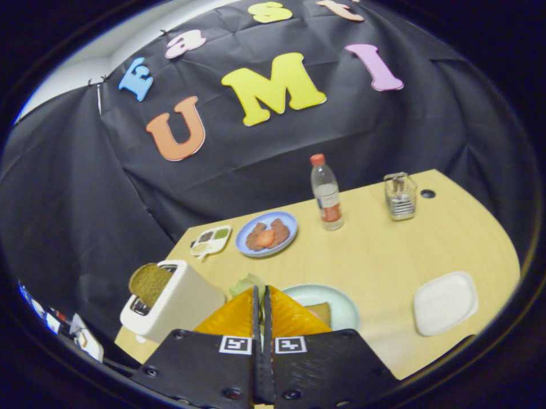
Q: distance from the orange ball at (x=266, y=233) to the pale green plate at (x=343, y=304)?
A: 14.0 inches.
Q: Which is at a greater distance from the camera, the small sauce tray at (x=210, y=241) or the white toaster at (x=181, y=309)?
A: The small sauce tray.
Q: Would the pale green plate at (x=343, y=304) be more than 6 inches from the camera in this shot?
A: Yes.
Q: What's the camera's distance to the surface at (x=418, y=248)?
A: 12.5 inches.
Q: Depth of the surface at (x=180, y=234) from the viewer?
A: 40.7 inches.
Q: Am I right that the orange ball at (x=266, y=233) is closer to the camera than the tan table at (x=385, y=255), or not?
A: No.
